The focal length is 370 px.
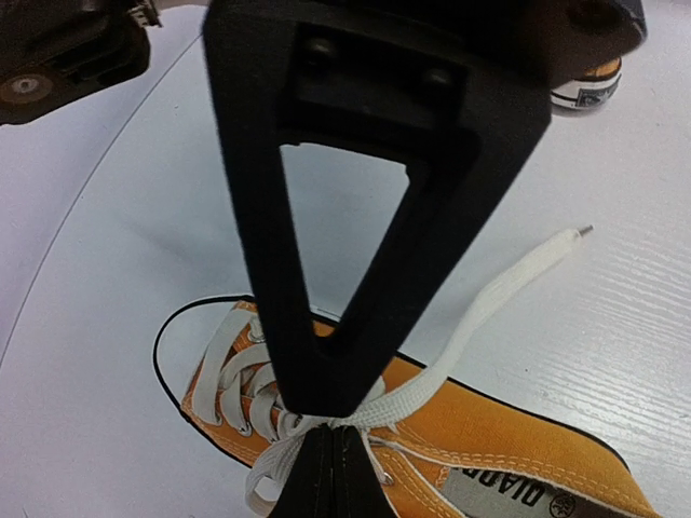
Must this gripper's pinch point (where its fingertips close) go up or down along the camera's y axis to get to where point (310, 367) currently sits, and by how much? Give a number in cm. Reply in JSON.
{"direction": "up", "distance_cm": 3.0}

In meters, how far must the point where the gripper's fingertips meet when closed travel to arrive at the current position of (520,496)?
0.088

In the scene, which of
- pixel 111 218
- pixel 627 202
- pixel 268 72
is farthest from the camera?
pixel 111 218

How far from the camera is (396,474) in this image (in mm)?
103

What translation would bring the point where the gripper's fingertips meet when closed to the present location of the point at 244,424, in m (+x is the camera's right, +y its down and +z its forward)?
(-0.039, 0.021, 0.047)

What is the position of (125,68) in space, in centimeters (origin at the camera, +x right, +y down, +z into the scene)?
(-5.1, -4.5, 7.2)

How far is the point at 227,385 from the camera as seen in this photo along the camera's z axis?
14.7 centimetres

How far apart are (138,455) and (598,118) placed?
0.387 m

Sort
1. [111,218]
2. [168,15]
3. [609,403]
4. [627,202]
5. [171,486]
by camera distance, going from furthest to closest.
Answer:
[168,15] > [111,218] > [171,486] > [627,202] > [609,403]

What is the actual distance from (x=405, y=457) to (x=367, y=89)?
0.107m

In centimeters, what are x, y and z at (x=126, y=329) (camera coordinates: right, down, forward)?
(-16.6, 6.1, 25.5)

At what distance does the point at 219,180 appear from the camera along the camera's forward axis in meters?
0.283

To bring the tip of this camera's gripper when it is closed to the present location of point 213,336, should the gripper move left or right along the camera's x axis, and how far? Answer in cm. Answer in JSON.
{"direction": "left", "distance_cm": 6.0}

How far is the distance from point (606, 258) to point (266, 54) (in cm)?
18.8

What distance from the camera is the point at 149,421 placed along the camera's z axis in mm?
213

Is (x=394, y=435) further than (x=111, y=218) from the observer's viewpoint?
No

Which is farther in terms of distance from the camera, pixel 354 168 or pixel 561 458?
pixel 354 168

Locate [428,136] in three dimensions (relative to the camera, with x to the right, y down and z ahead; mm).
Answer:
(17, -22, 66)

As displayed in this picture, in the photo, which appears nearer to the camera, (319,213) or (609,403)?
(609,403)

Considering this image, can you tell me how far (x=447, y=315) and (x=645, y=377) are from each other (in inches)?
4.30

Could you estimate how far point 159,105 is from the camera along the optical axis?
397mm

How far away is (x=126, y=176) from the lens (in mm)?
351

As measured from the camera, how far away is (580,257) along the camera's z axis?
163 millimetres

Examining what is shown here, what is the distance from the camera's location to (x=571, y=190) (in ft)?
0.585

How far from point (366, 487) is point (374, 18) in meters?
0.085

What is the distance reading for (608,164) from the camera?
17.5 cm

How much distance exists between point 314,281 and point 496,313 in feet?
0.337
